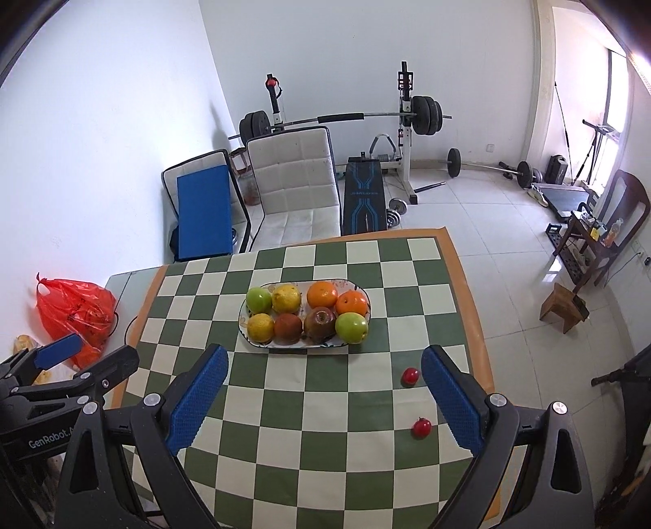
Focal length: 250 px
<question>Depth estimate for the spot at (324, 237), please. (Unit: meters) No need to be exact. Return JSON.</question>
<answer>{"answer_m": 1.12}</answer>
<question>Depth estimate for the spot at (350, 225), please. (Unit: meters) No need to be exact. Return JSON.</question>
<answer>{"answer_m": 1.61}</answer>
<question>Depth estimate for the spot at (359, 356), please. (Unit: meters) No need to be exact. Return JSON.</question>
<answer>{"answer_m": 0.46}</answer>
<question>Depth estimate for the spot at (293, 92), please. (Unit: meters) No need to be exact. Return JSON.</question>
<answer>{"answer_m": 1.69}</answer>
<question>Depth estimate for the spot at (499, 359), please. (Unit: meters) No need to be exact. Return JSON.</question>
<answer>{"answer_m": 1.03}</answer>
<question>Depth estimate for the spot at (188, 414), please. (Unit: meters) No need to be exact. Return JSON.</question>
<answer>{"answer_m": 0.07}</answer>
